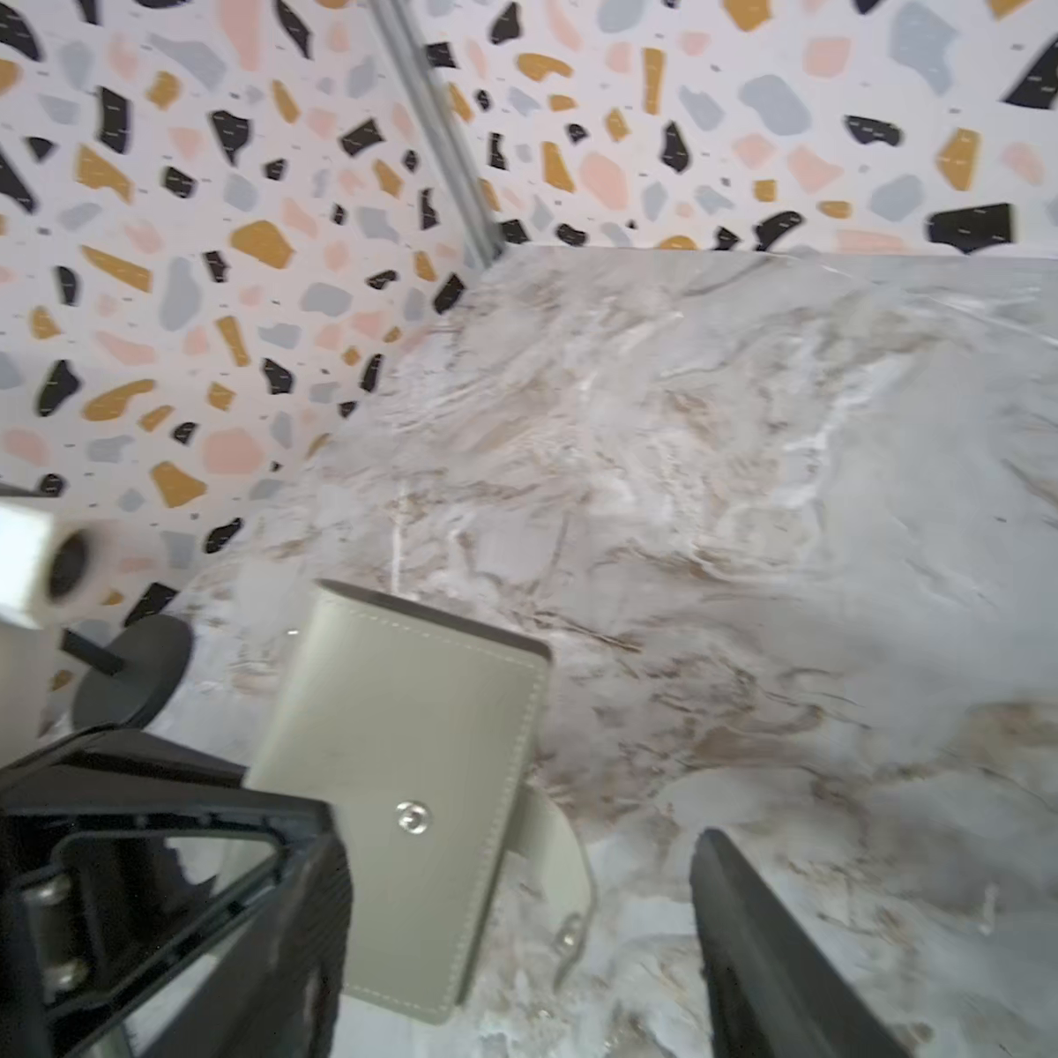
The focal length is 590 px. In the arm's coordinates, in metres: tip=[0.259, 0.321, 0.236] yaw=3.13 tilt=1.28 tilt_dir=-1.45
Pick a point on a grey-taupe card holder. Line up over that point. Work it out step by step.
Grey-taupe card holder: at (413, 692)
Where the gripper would land: (730, 1035)
Error right in the picture: about -0.046 m
Error up in the picture: about 0.056 m
Picture right, in the arm's axes = (cos(yaw), sin(yaw)) = (cos(3.13), sin(3.13)) = (-1.000, 0.012)
Picture up, in the arm's axes = (-sin(yaw), cos(yaw)) = (-0.012, -1.000)
Move = error right * picture right + error up * picture up = -0.046 * (-1.000, 0.012) + 0.056 * (-0.012, -1.000) = (0.045, -0.057) m
Goal = tip + move = (0.259, 0.321) + (0.045, -0.057) = (0.304, 0.264) m
Distance to move = sqrt(0.045^2 + (-0.057)^2) = 0.073 m
Lined up already (within 0.02 m)? 0.073 >= 0.02, so no
